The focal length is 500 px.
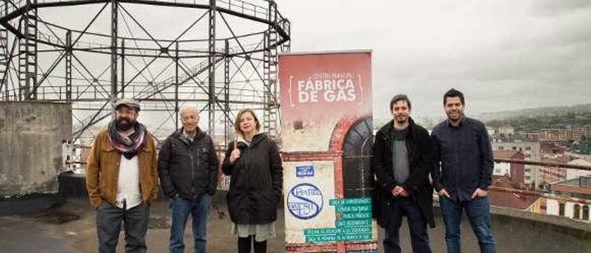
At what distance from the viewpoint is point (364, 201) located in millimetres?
4633

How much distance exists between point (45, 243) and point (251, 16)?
16539 millimetres

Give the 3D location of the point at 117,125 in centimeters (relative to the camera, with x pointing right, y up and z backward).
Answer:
(-145, 1, -410)

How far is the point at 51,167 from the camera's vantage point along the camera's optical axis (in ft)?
28.9

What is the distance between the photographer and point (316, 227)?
4648 millimetres

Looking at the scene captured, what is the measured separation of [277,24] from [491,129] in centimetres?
1528

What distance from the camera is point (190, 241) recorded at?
6.04 m

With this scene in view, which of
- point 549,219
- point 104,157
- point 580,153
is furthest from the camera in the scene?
point 580,153

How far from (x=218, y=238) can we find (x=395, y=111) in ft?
10.4

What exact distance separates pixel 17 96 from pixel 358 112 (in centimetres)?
1920

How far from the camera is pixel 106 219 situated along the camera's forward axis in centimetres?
415

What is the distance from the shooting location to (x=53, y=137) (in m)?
8.83

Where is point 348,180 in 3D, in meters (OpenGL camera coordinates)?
(0.49, -0.49, -4.63)

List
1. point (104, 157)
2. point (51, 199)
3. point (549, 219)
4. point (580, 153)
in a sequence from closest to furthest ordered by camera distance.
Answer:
point (104, 157) → point (549, 219) → point (51, 199) → point (580, 153)

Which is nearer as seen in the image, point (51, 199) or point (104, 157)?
point (104, 157)

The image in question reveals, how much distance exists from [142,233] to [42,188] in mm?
5345

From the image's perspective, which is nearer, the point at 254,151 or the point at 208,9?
the point at 254,151

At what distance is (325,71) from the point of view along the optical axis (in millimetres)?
4562

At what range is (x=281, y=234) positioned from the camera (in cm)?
649

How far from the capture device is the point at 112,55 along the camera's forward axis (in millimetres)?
18328

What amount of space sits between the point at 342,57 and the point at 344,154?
0.88 metres

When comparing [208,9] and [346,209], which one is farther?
[208,9]

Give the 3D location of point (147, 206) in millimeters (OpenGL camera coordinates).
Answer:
(-1266, -685, -4312)
